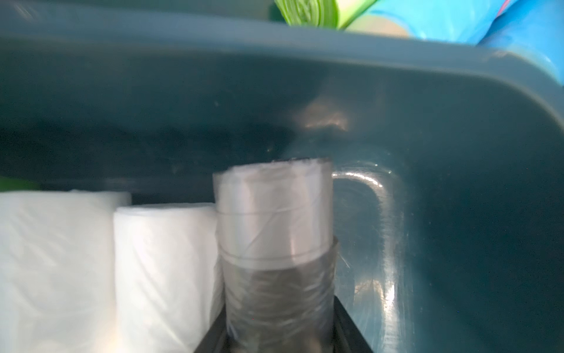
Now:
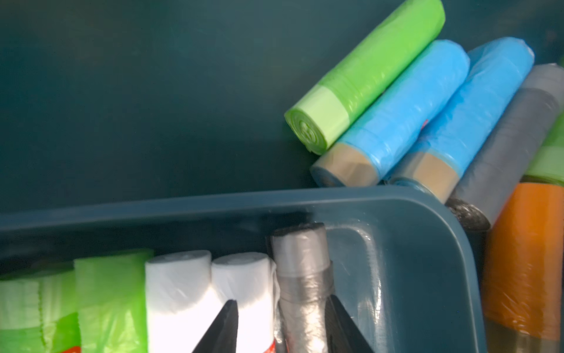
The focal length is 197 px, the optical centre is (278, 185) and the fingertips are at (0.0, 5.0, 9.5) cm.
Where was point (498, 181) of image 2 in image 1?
out of view
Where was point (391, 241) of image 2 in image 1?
[421, 202]
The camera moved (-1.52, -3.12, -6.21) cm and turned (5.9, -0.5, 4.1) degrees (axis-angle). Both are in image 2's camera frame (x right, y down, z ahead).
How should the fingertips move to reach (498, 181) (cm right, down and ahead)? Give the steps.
In image 1: out of view, so can't triangulate
Estimated depth ≈ 16.2 cm
Right of the camera = (x - centre x) * depth / focal length = (498 - 278) * 16.2 / 197 = 18.1 cm
Down from the camera = (y - centre y) * depth / focal length = (181 - 185) * 16.2 / 197 = -0.3 cm
Offset = (right, down, depth) - fingertips = (18.1, -0.3, 16.2) - (0.0, 5.0, 9.5) = (18.1, -5.3, 6.7) cm
Would closing now pinch that exact spot? no
